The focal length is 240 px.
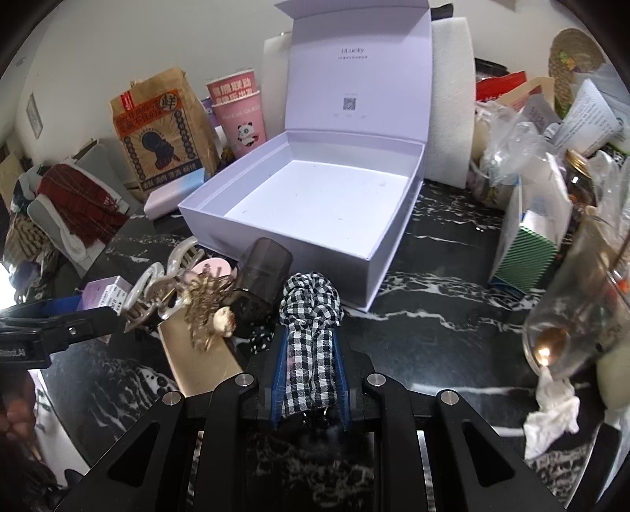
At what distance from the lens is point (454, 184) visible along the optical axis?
26.9cm

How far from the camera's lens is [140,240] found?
323mm

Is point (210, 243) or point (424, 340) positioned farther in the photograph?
point (210, 243)

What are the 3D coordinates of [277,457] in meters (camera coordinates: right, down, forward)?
(-0.022, 0.125, 0.124)

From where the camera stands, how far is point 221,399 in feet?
0.209

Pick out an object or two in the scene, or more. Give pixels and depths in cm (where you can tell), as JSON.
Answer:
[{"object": "black-and-white checked fabric hair tie", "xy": [311, 315]}, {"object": "dark translucent cup", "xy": [262, 275]}, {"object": "glass jar", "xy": [571, 307]}, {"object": "open lavender gift box", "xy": [275, 236], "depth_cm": 18.0}, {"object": "gold hair clip", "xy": [204, 303], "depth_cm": 15.7}, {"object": "gold tray", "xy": [204, 366], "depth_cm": 13.5}]

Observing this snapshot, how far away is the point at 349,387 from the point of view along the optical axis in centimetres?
7.1

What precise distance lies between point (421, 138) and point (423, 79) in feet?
0.279

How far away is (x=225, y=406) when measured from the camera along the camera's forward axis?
6.1cm

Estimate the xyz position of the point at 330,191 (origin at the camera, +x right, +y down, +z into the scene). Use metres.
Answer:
(0.025, -0.100, 0.303)

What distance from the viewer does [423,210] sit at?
260 millimetres

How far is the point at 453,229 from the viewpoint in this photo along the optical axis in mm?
235

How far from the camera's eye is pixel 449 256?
210 mm

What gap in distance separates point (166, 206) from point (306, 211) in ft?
0.790

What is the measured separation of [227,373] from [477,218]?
0.990 ft

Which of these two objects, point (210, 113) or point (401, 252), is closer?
point (401, 252)

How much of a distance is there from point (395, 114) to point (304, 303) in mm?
280

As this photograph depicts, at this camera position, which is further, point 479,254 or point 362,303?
point 479,254
